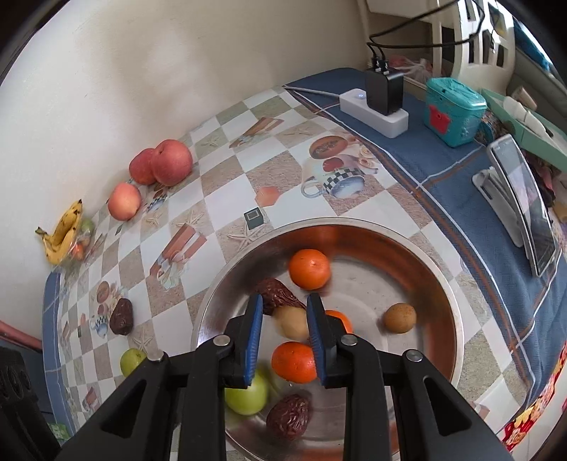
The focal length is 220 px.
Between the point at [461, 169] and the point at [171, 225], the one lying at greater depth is the point at [171, 225].
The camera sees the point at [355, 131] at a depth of 26.8 cm.
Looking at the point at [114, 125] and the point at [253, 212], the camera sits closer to the point at [253, 212].
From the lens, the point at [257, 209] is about 24.9 cm away.
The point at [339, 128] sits 26.1 cm from the camera.
